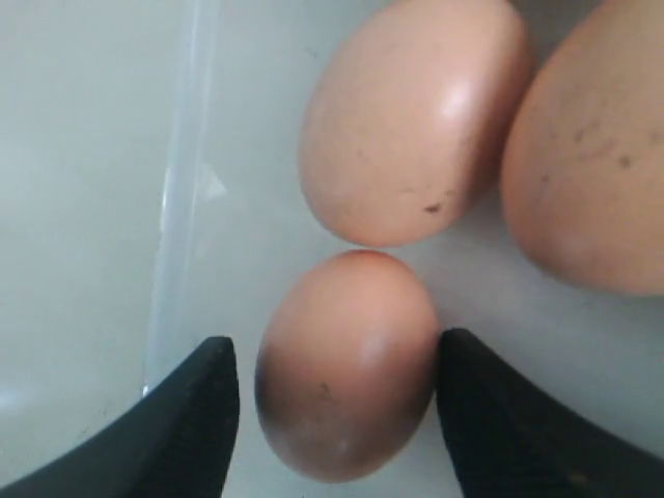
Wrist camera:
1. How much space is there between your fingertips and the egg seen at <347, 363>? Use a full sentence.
The gap from the gripper tips to the egg seen at <347, 363> is around 0.9 in.
